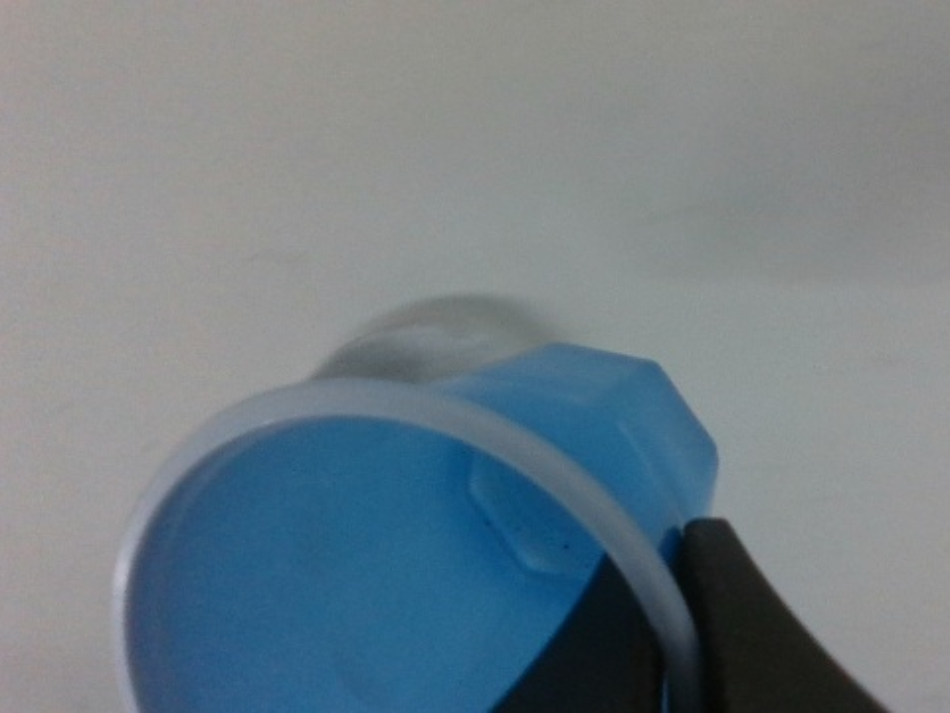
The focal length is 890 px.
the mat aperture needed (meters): 0.022
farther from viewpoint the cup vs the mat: mat
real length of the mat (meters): 0.064
